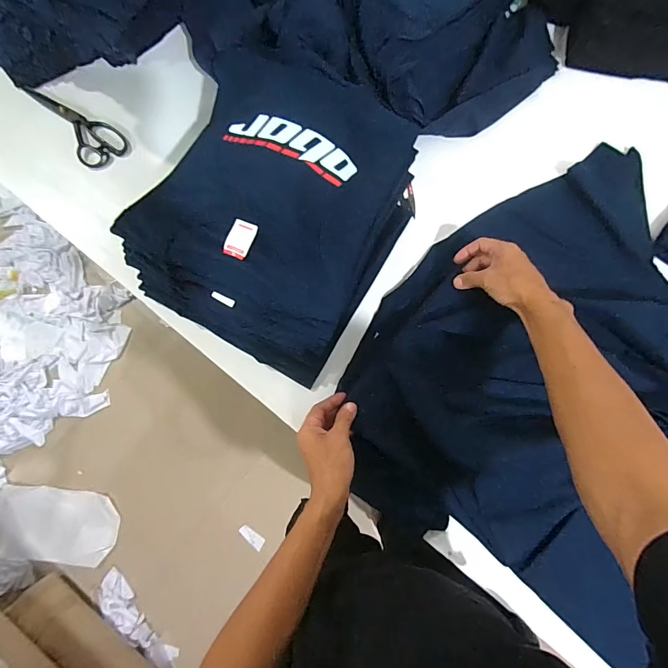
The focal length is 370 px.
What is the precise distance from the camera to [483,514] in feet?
1.806

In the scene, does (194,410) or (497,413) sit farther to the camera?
(194,410)

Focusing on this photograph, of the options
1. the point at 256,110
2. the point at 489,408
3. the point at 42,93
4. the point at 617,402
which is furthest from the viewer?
the point at 42,93

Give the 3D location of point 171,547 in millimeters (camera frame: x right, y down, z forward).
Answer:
(-609, 800, 1385)

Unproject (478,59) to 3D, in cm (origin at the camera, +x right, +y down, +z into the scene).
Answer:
(24.5, -46.3, 62.4)

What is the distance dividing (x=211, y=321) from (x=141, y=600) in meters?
1.368

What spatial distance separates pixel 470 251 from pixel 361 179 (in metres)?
0.191

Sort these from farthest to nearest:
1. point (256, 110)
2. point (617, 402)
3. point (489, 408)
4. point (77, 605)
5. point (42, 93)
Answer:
point (77, 605)
point (42, 93)
point (489, 408)
point (256, 110)
point (617, 402)

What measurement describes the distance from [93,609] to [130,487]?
420 mm

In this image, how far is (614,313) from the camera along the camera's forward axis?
0.588 meters

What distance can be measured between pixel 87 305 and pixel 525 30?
1.579m

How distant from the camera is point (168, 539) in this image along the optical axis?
1.389 metres

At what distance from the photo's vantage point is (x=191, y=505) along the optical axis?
1421 mm

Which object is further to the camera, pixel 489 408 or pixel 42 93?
pixel 42 93

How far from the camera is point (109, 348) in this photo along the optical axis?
144.3 cm

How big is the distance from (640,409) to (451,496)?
0.979ft

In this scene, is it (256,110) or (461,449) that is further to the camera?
(461,449)

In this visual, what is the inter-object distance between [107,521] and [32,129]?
1.307 m

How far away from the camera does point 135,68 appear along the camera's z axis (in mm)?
653

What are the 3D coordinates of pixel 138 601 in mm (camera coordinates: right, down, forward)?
(-709, 969, 1340)

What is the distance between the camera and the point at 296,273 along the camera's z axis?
0.510 meters

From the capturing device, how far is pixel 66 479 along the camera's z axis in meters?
1.387

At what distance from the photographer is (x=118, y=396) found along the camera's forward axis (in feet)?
4.695
